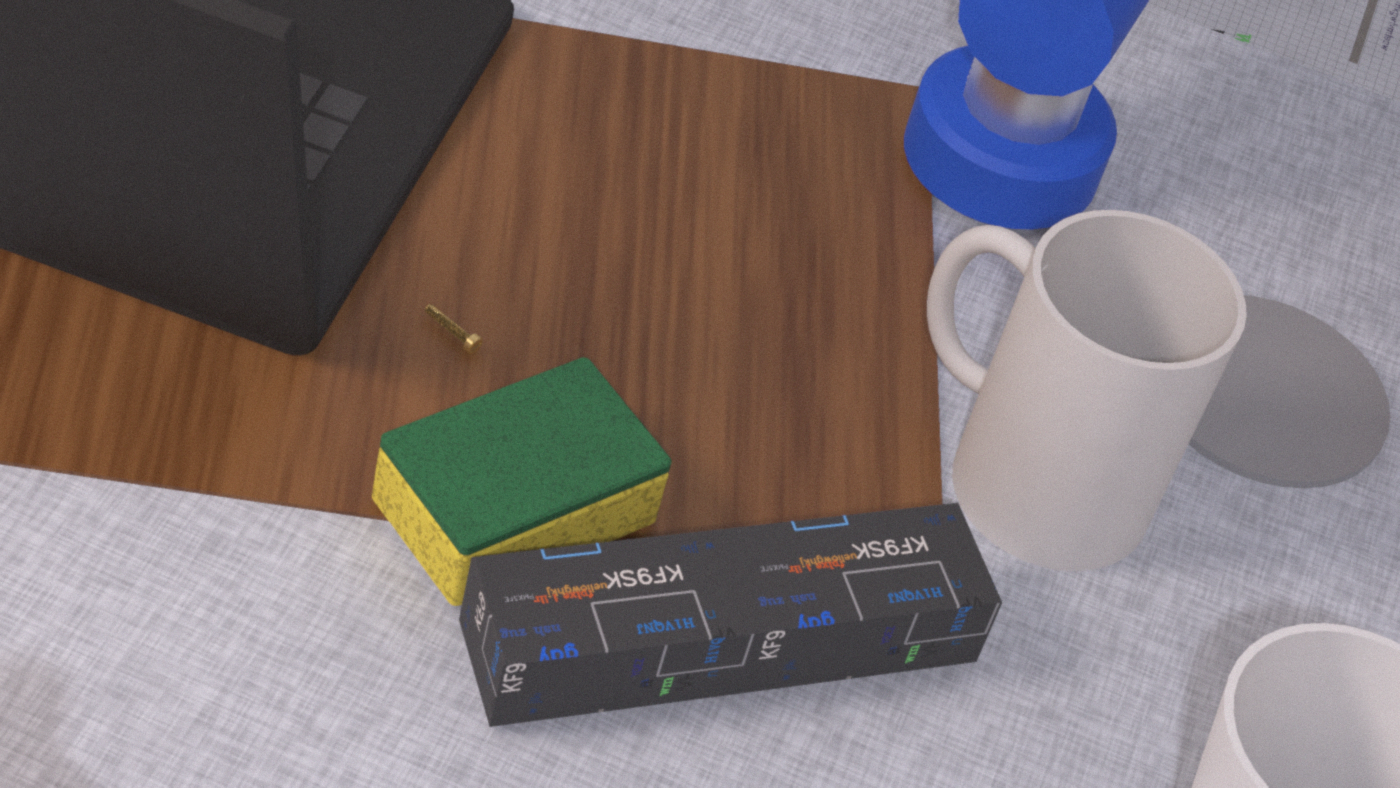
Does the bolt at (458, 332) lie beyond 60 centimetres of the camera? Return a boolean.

True

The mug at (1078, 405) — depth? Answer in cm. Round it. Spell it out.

Ninety-four centimetres.

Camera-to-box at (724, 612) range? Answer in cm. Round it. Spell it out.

Ninety-one centimetres.

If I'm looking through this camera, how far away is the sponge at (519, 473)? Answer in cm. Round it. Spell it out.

Ninety-four centimetres.

